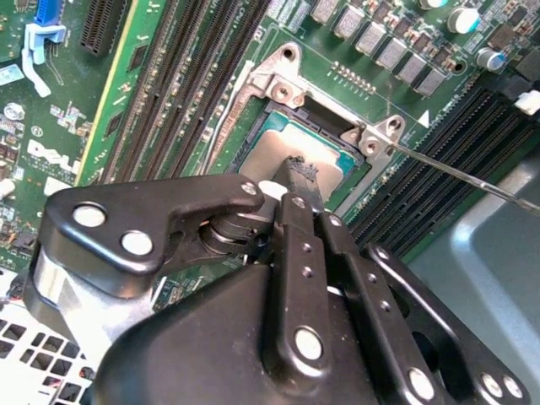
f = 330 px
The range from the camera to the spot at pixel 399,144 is 6.0 inches.
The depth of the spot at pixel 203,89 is 5.5 inches.
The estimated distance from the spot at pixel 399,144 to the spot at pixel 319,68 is 2.0 inches.
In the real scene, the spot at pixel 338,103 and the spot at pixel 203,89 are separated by 2.3 inches, point to point.
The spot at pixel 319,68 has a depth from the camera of 5.3 inches.
